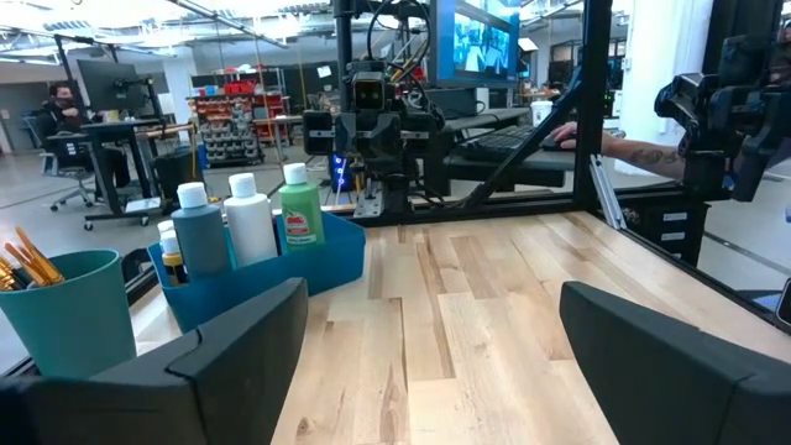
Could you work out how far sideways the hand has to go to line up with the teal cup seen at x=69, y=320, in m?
About 0.281 m left.
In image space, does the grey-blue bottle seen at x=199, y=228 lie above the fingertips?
Yes.
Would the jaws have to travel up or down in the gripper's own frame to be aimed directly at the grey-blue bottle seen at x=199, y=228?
You'd move down.
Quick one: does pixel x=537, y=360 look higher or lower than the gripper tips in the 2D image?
In the 2D image, pixel x=537, y=360 appears lower than the gripper tips.
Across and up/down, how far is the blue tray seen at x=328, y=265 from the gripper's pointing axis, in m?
Move 0.091 m left and 0.138 m down.
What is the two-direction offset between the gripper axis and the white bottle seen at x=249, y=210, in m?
It's 0.180 m left and 0.081 m down.
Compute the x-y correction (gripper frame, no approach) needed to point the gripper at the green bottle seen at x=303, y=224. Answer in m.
It's 0.126 m left and 0.106 m down.
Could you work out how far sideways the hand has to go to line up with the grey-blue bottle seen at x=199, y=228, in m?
About 0.221 m left.
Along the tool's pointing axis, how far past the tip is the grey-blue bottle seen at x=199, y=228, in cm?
29.6 cm from the fingertips.
